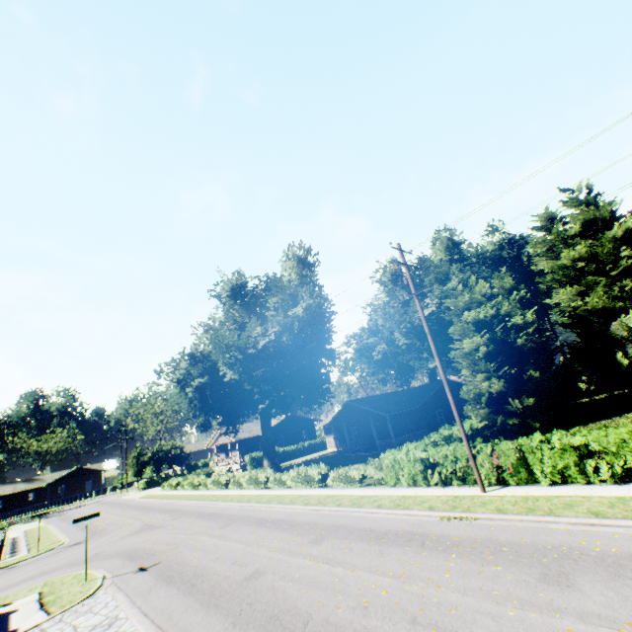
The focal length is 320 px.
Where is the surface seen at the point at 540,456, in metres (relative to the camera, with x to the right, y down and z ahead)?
(8.74, 5.47, 12.29)

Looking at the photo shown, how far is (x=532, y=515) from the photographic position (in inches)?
385

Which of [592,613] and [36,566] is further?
[36,566]

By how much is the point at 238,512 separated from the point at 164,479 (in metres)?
45.4

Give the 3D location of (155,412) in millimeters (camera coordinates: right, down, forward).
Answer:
(-37324, 22395, 73500)

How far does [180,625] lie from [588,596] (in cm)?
950

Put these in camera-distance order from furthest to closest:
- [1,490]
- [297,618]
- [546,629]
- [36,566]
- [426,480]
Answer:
1. [1,490]
2. [36,566]
3. [426,480]
4. [297,618]
5. [546,629]

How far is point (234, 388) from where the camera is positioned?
32.4 m

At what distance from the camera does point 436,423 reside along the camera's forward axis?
3416cm

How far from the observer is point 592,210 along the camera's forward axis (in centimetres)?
3659

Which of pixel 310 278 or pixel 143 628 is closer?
pixel 143 628

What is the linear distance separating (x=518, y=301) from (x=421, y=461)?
29.0 meters

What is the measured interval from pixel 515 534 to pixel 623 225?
132 feet

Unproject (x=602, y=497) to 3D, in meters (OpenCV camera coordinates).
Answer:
(9.03, 5.70, 9.95)

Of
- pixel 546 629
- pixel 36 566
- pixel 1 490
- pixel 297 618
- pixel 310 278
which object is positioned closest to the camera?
pixel 546 629

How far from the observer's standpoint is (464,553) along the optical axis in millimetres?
8695

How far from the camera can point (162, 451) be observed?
193 feet

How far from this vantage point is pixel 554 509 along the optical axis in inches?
390

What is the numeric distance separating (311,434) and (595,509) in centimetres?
4930

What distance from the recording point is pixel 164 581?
11594 mm

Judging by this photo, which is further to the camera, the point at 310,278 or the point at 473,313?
the point at 310,278

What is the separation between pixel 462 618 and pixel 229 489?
2880 cm

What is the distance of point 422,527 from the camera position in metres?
11.1
